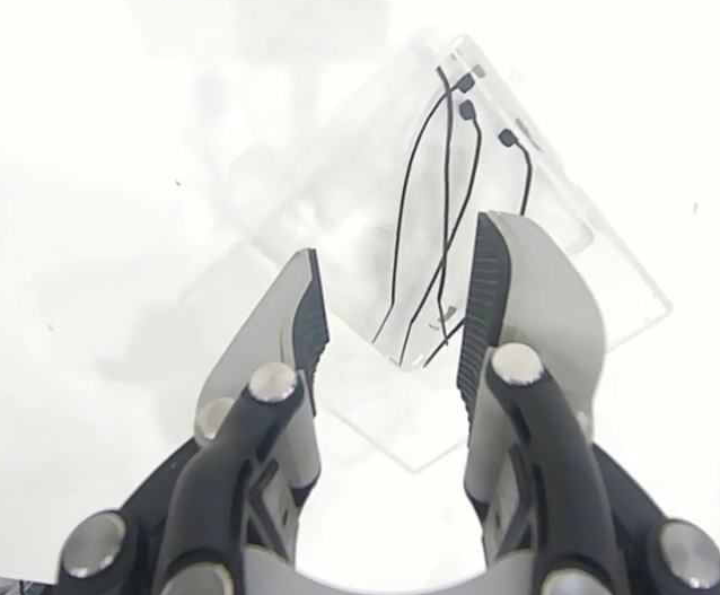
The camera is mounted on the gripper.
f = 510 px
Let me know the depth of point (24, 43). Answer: I'd say 0.136 m.
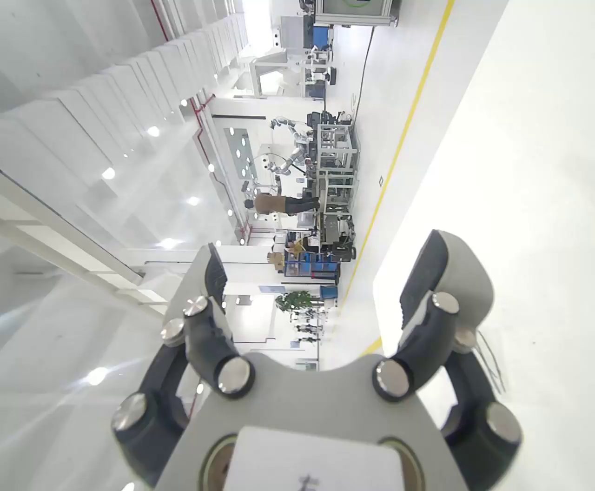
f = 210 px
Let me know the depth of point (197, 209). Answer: I'd say 6.172 m.
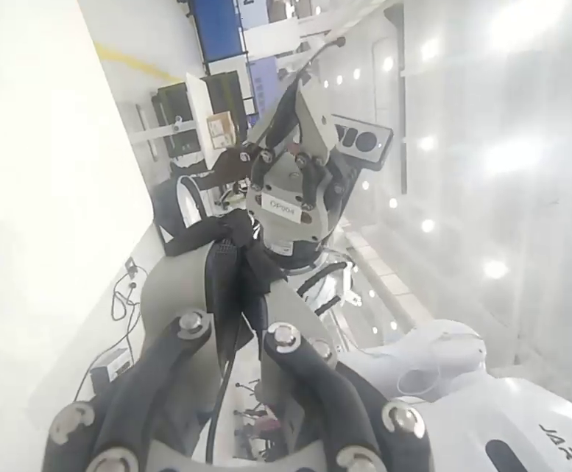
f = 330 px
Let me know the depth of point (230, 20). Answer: I'd say 5.723 m.
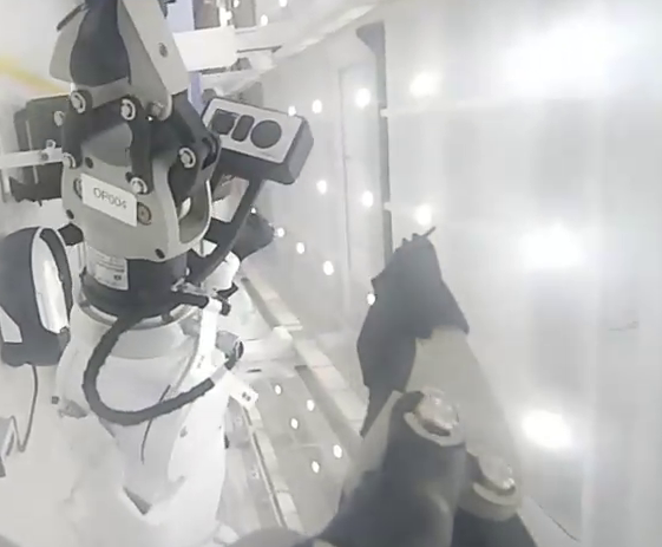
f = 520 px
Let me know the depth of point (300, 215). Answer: I'd say 7.580 m.
